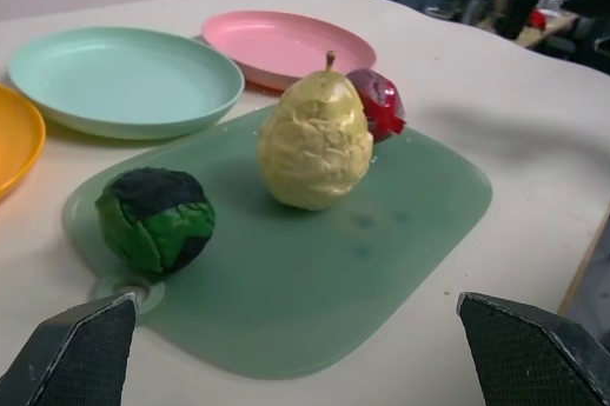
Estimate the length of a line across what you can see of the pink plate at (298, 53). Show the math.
Real size ≈ 18.2 cm
Edge pixels: (206, 41), (374, 63)
Size in pixels = √((374 - 206)² + (63 - 41)²) = 169 px
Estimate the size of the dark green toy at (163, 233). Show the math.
Real size ≈ 5.4 cm
Edge pixels: (132, 170), (181, 268)
Size in pixels = √((181 - 132)² + (268 - 170)²) = 110 px
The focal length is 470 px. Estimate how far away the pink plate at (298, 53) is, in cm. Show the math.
Depth = focal length × real size / size in pixels = 470 × 18.2 / 169 = 50.6 cm
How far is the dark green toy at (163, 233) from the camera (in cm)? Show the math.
Depth = focal length × real size / size in pixels = 470 × 5.4 / 110 = 23.1 cm
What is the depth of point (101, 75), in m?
0.413
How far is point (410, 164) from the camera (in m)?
0.380
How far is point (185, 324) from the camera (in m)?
0.229
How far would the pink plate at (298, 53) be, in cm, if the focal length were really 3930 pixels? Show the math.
Depth = focal length × real size / size in pixels = 3930 × 18.2 / 169 = 423.2 cm
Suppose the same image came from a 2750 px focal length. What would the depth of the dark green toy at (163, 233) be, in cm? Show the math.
Depth = focal length × real size / size in pixels = 2750 × 5.4 / 110 = 135.0 cm
